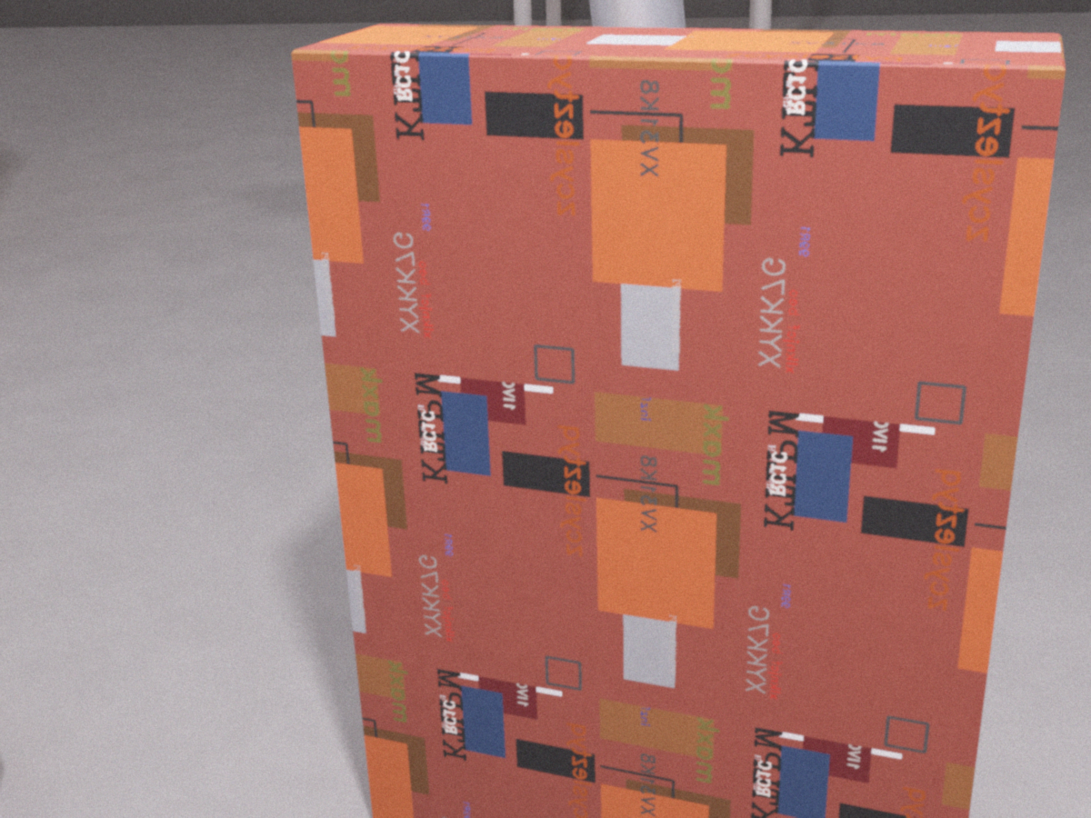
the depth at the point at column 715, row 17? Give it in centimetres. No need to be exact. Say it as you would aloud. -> two hundred fifty-five centimetres
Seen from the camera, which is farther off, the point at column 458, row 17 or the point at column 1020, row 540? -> the point at column 458, row 17
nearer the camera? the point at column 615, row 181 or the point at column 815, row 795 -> the point at column 615, row 181
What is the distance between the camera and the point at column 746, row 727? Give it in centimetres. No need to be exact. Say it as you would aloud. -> forty centimetres
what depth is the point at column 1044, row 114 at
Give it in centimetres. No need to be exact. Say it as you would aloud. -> thirty centimetres
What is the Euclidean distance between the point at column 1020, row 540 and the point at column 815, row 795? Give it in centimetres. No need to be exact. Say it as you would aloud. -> twenty-nine centimetres
